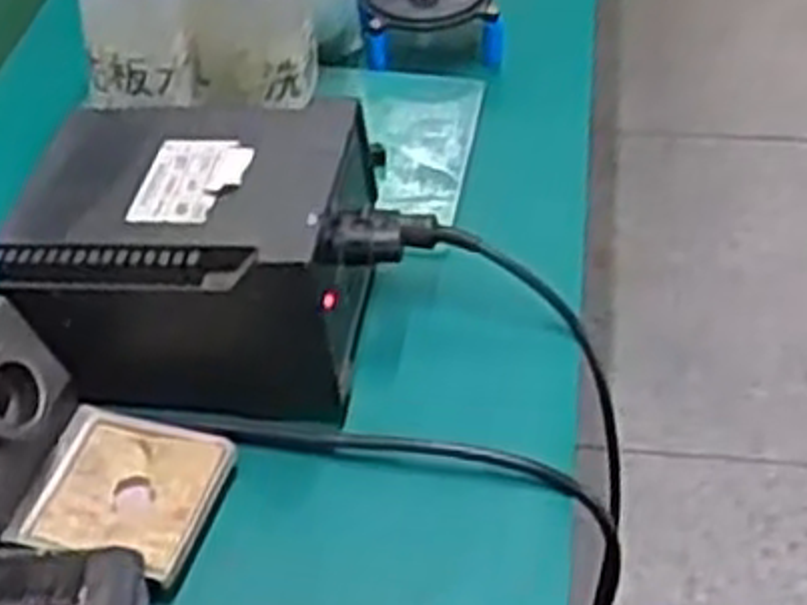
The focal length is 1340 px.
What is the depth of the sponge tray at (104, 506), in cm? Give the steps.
Edge pixels: (1, 538), (236, 448)
Physical size ≈ 9.9 cm
Apparent size = sqrt((236 - 1)^2 + (538 - 448)^2) = 252 px
Distance from the camera = focal length * physical size / apparent size = 1340 * 9.9 / 252 = 52.6 cm
